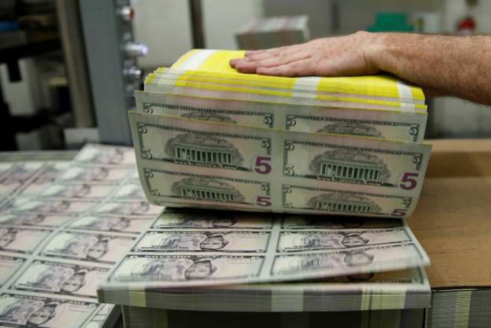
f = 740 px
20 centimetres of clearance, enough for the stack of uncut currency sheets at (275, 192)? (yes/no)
no

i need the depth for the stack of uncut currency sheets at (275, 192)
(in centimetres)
roughly 88.4 centimetres

